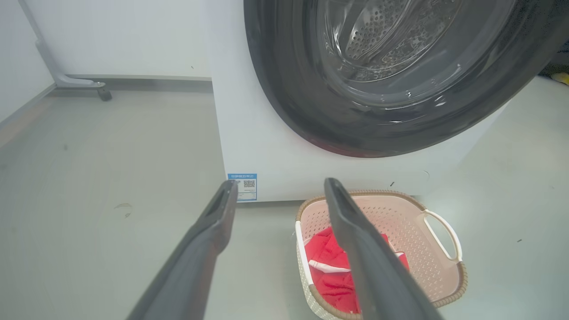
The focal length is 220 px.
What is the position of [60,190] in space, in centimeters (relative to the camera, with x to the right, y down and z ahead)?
(-64.9, 5.6, 60.5)

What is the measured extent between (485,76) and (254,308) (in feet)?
1.918

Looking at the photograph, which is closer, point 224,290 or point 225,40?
point 225,40

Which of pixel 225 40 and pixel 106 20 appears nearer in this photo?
pixel 225 40

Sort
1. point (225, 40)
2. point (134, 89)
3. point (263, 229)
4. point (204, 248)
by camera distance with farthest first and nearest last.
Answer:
point (134, 89) > point (263, 229) > point (225, 40) > point (204, 248)

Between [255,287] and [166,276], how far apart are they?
473 millimetres

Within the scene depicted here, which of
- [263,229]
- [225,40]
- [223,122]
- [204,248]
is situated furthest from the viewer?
[263,229]

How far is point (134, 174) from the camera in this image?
672 mm

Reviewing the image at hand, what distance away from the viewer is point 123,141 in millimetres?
775

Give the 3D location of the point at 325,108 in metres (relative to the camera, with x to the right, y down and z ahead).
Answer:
(0.070, -0.108, 0.373)

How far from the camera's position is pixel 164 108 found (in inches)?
37.37

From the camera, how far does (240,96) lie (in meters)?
0.368

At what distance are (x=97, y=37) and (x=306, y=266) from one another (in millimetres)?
1158

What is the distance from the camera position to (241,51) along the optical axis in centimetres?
31.5

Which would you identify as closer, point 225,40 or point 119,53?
point 225,40

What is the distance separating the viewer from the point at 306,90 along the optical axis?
34.8 centimetres

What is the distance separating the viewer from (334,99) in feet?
1.215

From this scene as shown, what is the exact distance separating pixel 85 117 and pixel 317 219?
39.85 inches

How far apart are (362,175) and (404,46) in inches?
11.93

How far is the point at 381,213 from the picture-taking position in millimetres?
543

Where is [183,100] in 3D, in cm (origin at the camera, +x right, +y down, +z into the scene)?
(-47.1, -33.3, 101.2)

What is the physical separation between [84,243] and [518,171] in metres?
1.510

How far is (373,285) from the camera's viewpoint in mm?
60
